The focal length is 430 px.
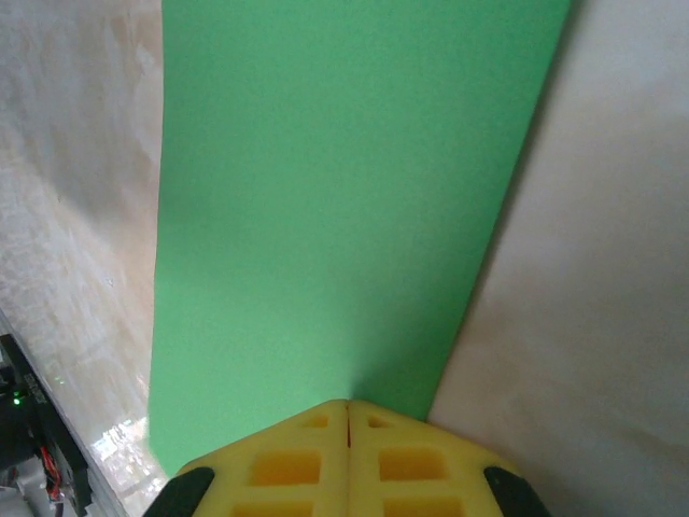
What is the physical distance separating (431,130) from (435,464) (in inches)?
2.15

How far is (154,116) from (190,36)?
0.099 ft

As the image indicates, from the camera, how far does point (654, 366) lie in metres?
0.053

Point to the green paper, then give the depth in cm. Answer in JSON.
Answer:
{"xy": [355, 194], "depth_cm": 7.8}

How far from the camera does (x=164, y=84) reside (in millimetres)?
114

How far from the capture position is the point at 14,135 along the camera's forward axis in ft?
0.756

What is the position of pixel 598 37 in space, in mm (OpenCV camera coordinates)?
(29, -26, 49)

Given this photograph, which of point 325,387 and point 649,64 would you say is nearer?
point 649,64

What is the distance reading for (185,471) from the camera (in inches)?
2.51

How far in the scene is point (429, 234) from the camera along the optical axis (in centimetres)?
7.0

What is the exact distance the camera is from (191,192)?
0.384 feet

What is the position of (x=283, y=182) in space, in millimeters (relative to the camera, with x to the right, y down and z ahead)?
(-13, -17, 91)

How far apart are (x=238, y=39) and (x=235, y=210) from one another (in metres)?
0.038

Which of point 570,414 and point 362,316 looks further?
point 362,316

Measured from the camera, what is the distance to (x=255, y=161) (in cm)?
9.5

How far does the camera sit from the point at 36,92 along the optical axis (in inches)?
7.45

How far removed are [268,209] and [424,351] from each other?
0.153ft

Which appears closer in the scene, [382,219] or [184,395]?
[382,219]
